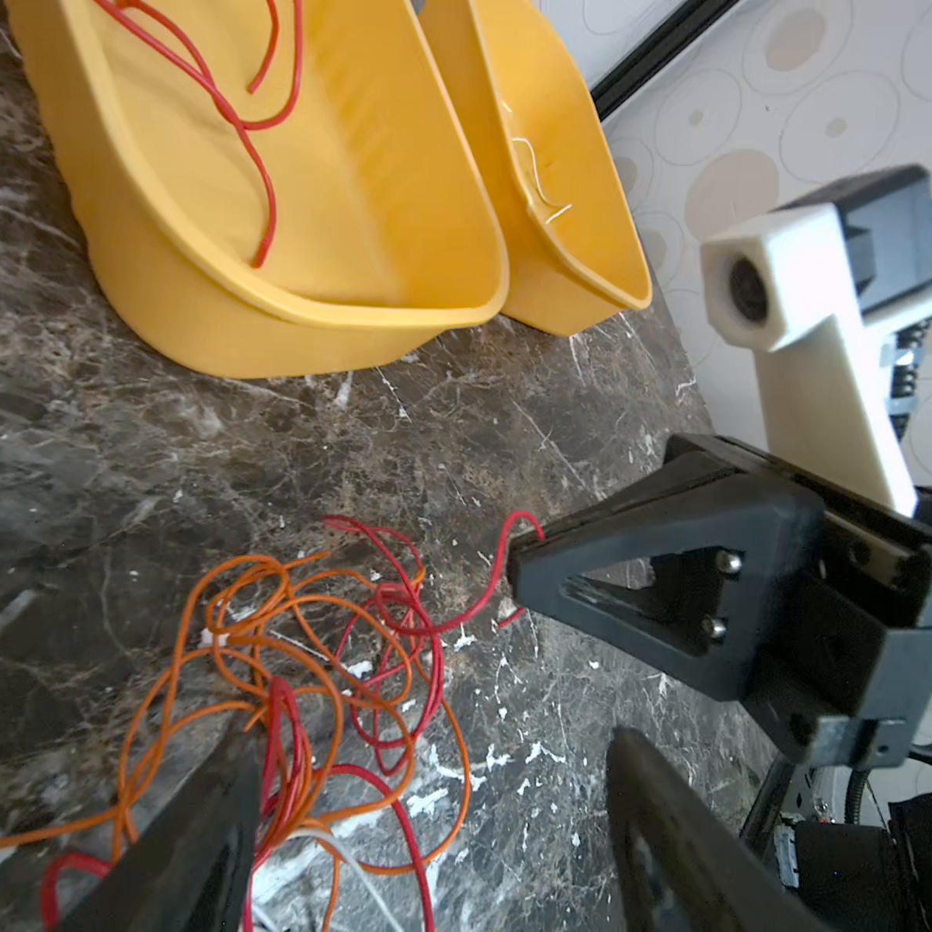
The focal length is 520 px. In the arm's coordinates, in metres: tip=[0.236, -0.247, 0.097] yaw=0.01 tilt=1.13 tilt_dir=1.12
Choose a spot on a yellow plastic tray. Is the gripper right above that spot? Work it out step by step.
Yellow plastic tray: pixel (384, 269)
Spot straight below the gripper: (215, 765)
Gap right in the image ≈ 0.044 m
Gap up in the image ≈ 0.208 m
Image right, in the arm's axes = (cos(yaw), sin(yaw)) = (cos(0.01), sin(0.01)) = (1.000, 0.010)
Image up, in the arm's axes = (-sin(yaw), cos(yaw)) = (-0.010, 1.000)
Move = gap right × image right + gap up × image up = 0.044 × (1.000, 0.010) + 0.208 × (-0.010, 1.000) = (0.042, 0.208) m
New position = tip + move = (0.236, -0.247) + (0.042, 0.208) = (0.278, -0.039) m
Distance to move = √(0.042² + 0.208²) = 0.212 m
Lined up (within 0.02 m)? 0.212 ≥ 0.02, so no
